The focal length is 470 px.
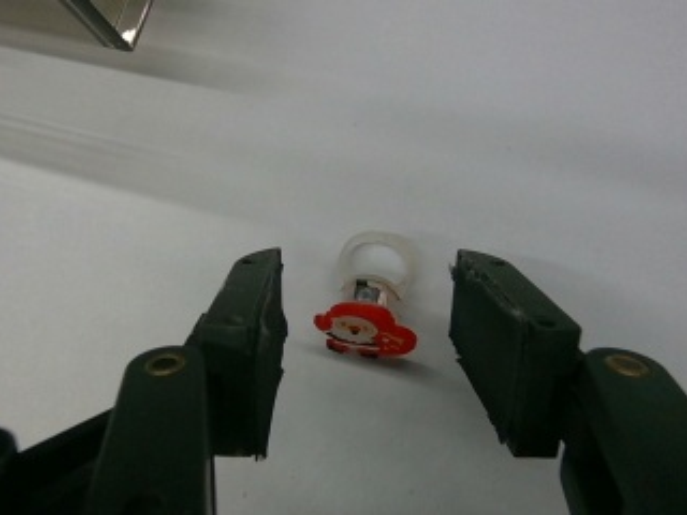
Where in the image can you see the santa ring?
(366,303)

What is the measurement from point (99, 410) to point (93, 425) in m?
0.07

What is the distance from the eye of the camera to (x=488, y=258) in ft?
0.31

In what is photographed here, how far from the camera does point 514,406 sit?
7.2 cm

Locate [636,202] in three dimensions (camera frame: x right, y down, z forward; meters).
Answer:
(0.079, -0.015, 0.128)

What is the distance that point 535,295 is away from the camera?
0.261 feet

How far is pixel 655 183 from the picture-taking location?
0.422ft

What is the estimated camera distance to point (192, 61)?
0.15 m

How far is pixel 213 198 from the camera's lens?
14.1 centimetres

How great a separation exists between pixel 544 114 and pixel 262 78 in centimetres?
8.7

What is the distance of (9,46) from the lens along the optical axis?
164mm

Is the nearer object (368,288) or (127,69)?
(368,288)

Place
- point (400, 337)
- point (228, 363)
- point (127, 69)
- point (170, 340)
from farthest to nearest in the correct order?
point (127, 69) > point (170, 340) > point (400, 337) > point (228, 363)

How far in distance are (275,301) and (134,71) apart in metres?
0.11

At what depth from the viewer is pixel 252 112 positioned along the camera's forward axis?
147 mm

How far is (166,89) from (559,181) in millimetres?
126

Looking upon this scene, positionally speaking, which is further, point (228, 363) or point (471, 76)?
point (471, 76)

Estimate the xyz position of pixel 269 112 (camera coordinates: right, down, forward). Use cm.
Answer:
(-2.3, -4.6, 14.7)
